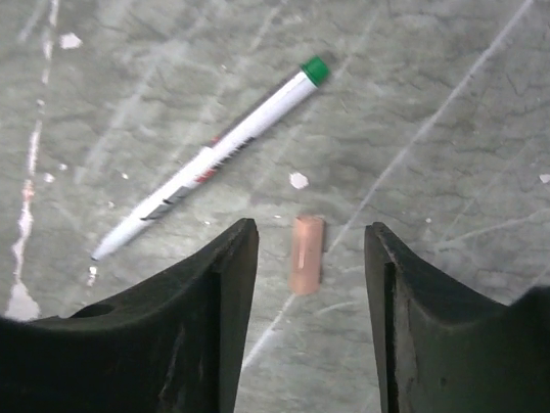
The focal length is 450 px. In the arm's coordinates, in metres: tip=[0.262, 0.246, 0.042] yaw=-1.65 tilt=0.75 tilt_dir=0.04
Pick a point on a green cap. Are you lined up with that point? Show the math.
Green cap: pixel (315, 67)
Where the gripper would land if lowered straight down: (324, 212)
Offset right in the image ~ -0.003 m
Offset up in the image ~ 0.058 m
Image right, in the arm's axes = (cos(yaw), sin(yaw)) = (cos(-1.65), sin(-1.65)) = (-0.079, -0.997)
Image up, in the arm's axes = (-sin(yaw), cos(yaw)) = (0.997, -0.079)
Move = offset right * image right + offset up * image up = -0.003 * (-0.079, -0.997) + 0.058 * (0.997, -0.079) = (0.058, -0.002) m
Target = tip + move = (0.262, 0.246) + (0.058, -0.002) = (0.320, 0.244) m
Distance to move = sqrt(0.058**2 + (-0.002)**2) = 0.058 m
Lined up (within 0.02 m)? 0.058 >= 0.02, so no
